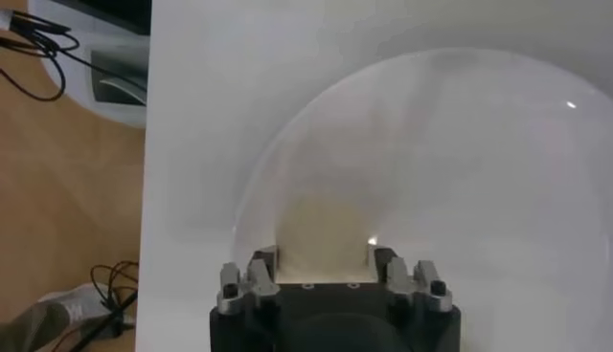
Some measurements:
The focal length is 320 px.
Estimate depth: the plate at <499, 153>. Its depth is about 22.8 cm.
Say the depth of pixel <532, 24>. Estimated at 22.5 cm.
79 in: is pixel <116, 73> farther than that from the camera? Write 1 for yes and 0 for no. 0
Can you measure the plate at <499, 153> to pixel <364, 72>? About 11.5 cm apart.
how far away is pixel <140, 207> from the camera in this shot Approximately 105.4 cm.
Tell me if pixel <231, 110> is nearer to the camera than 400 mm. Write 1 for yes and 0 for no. 1
